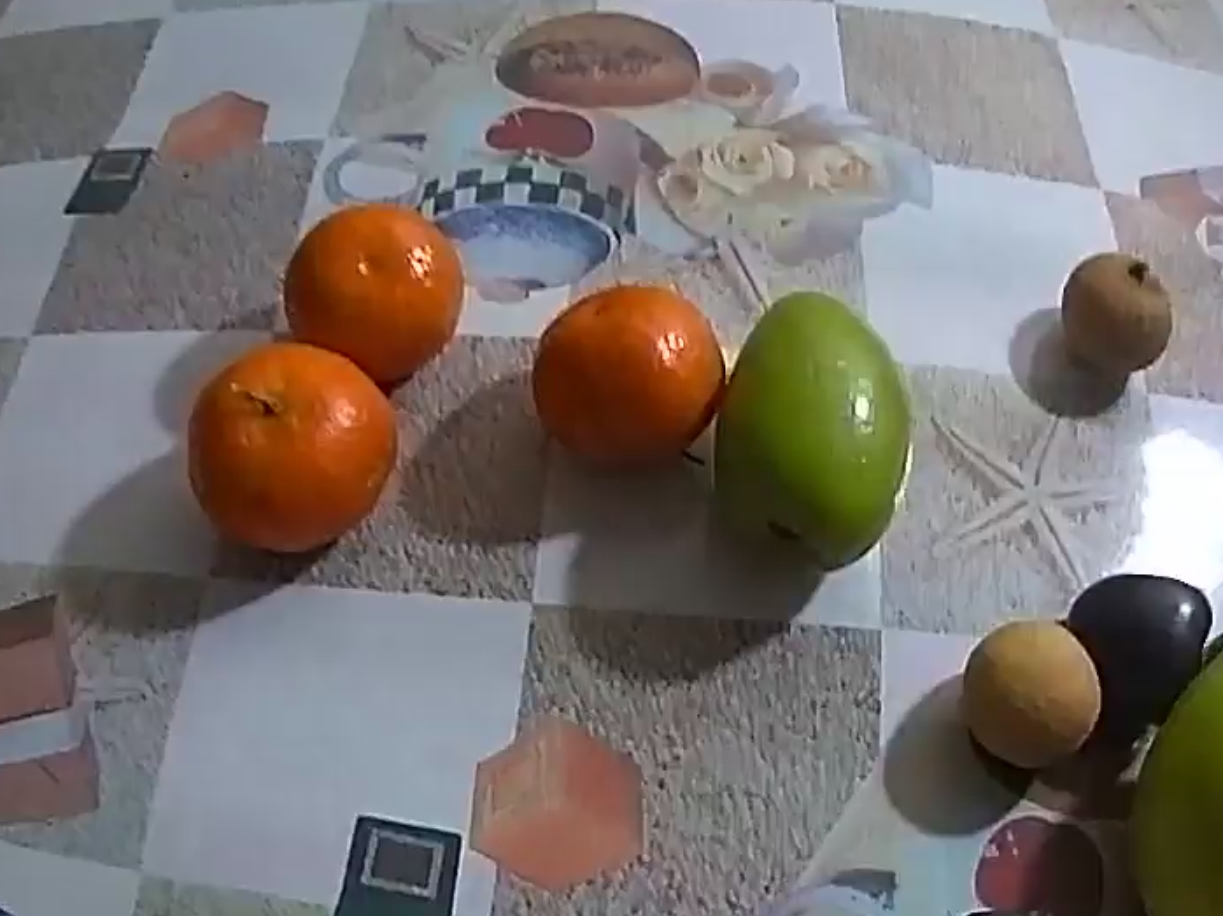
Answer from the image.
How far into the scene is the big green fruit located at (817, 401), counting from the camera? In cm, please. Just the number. 17.2
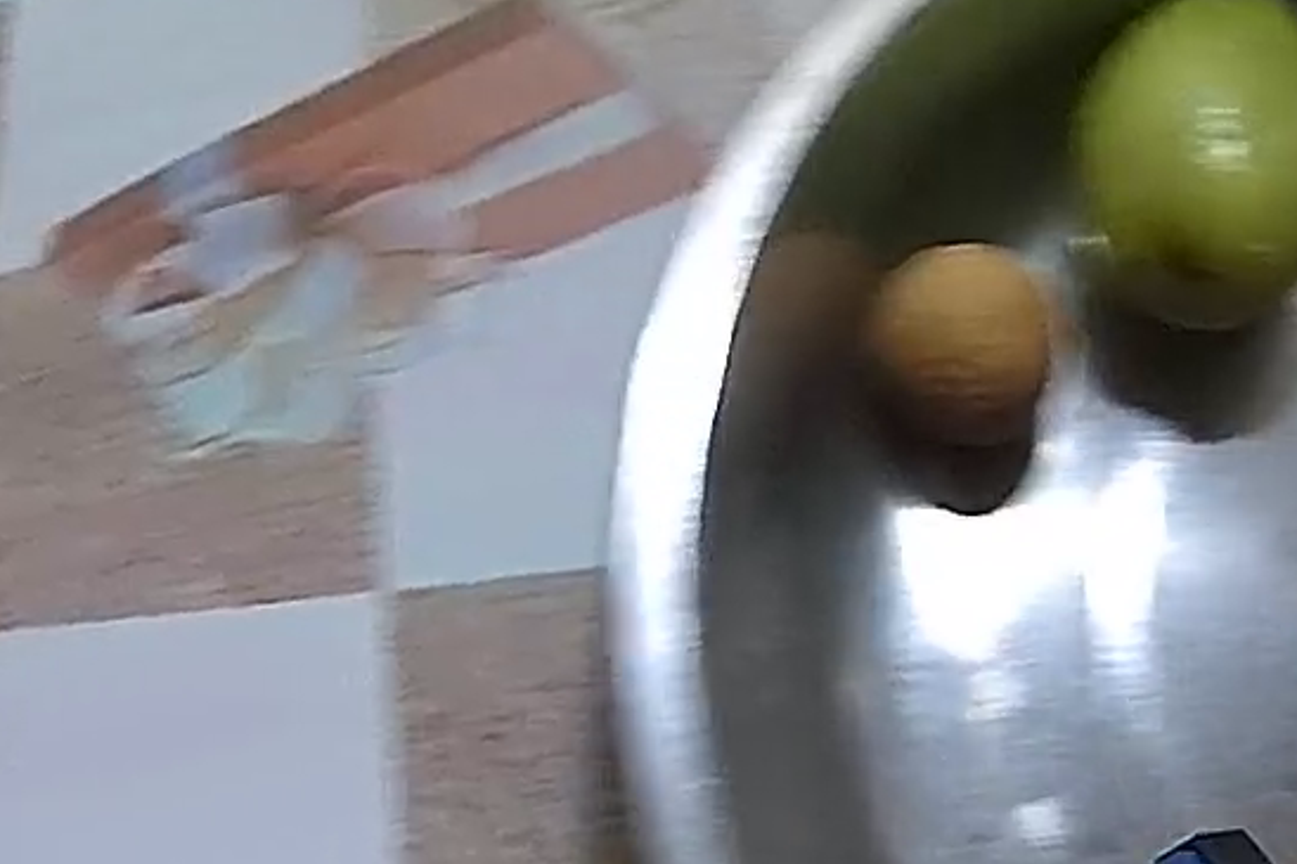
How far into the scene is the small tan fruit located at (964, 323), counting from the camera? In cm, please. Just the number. 17.0
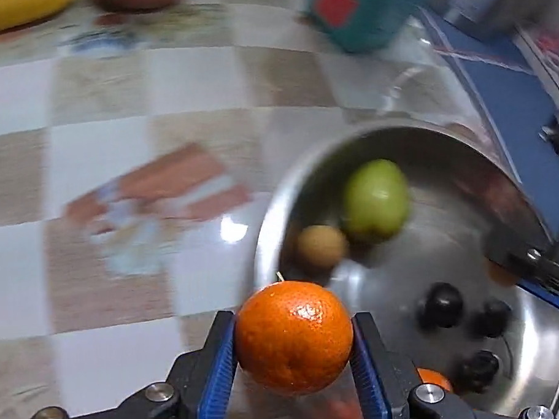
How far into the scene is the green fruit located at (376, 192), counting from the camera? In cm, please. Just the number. 20.1
